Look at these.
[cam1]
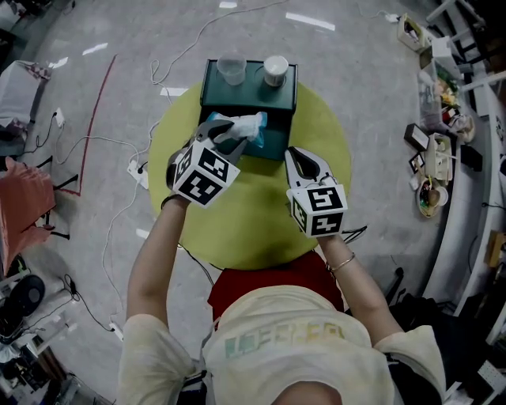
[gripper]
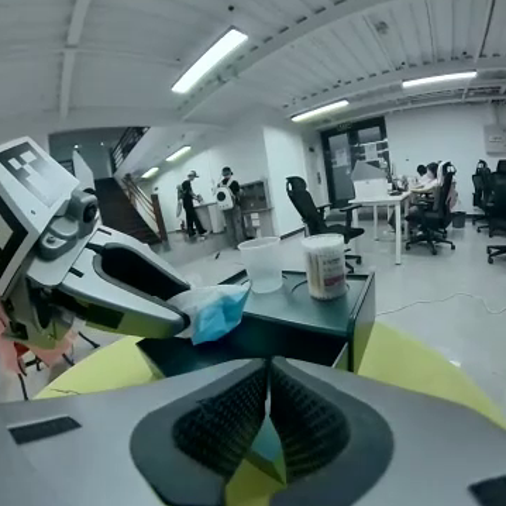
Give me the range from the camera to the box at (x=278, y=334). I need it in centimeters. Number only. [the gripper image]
25.7
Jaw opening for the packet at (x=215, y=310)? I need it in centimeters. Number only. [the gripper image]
5.5
